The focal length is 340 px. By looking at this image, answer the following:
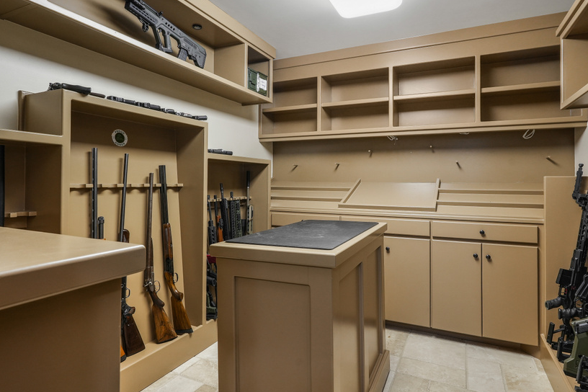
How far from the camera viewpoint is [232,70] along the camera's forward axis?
2.95 meters

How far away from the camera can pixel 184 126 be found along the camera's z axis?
2.41 meters

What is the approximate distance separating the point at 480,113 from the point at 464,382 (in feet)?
6.98

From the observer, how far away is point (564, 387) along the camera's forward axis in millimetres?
1756

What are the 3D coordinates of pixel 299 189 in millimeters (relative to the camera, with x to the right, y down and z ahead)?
(63, -64, 3586)

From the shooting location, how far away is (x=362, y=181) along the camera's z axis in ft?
11.3

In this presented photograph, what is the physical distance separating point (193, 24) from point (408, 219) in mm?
2275

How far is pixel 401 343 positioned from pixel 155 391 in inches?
68.5

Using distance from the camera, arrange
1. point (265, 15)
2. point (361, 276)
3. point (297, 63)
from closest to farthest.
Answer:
point (361, 276) < point (265, 15) < point (297, 63)

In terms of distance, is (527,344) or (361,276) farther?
(527,344)

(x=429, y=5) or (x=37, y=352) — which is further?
(x=429, y=5)

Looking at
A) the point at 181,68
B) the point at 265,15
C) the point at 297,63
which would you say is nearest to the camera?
the point at 181,68

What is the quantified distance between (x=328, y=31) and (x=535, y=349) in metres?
2.98

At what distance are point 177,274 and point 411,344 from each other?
6.03 feet

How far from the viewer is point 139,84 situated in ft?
7.76

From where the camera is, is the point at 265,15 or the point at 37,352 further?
the point at 265,15

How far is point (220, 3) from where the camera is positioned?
2609 mm

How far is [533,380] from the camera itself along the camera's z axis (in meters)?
2.05

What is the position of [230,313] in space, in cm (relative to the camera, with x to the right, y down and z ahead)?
(-25, 47, 136)

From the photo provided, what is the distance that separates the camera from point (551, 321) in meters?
2.21

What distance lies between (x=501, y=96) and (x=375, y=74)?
45.6 inches

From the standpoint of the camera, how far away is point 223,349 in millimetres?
1376

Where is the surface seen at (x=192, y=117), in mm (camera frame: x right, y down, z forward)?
(-693, -537, 2348)
